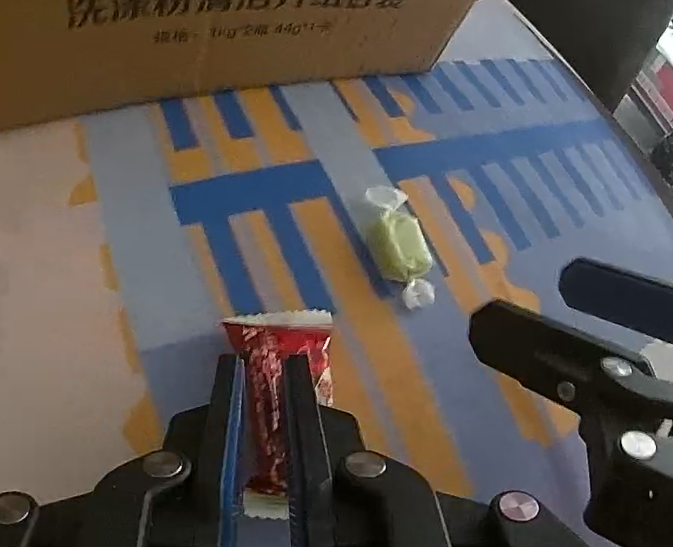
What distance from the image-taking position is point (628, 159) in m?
0.278

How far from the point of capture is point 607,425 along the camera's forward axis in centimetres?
8.9

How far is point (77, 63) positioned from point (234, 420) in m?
0.137

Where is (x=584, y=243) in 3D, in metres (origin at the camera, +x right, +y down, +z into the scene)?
(0.122, -0.013, 0.223)

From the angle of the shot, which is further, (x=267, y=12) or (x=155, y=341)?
(x=267, y=12)

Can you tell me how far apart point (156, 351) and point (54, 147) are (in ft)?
0.296

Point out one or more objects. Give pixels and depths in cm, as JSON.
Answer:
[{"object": "red snack packet", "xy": [268, 406], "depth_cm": 11.5}, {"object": "green wrapped candy", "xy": [399, 244], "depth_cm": 17.3}]

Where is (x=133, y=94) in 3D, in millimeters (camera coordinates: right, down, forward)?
(-78, -70, 174)

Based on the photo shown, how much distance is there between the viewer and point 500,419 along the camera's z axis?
16.6 cm

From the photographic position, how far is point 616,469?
7.4 centimetres

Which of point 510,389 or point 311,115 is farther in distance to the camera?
point 311,115

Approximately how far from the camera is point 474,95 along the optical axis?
0.252 metres

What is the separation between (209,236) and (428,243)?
0.084 meters

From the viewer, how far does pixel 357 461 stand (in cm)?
8.0

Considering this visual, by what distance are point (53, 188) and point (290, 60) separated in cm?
11.0

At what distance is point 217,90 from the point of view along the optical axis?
194 millimetres

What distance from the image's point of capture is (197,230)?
0.540 ft
